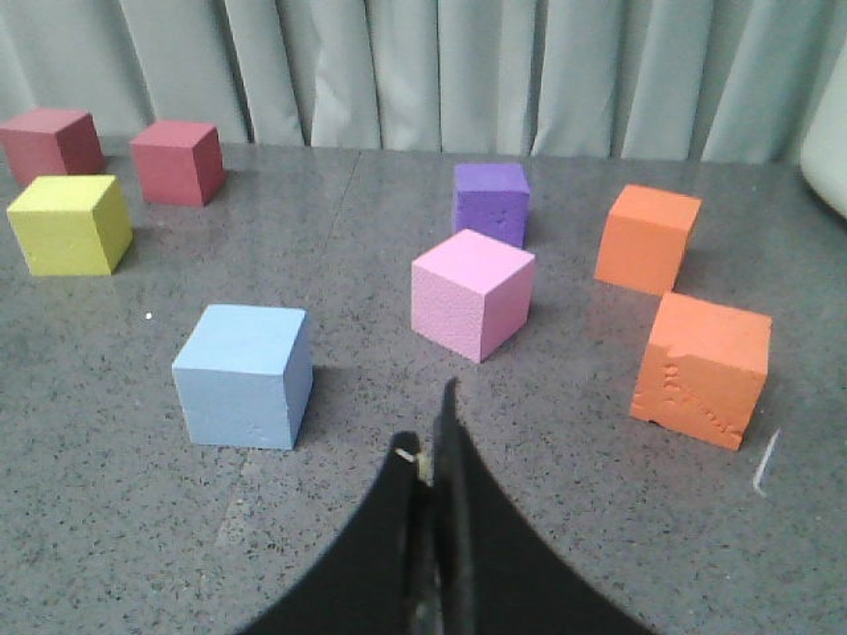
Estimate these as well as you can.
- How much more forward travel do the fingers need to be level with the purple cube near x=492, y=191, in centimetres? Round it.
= 43
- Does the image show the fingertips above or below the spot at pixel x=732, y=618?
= above
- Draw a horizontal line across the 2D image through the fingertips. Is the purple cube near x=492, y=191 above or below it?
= above
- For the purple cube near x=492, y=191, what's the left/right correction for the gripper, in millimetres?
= right: 53
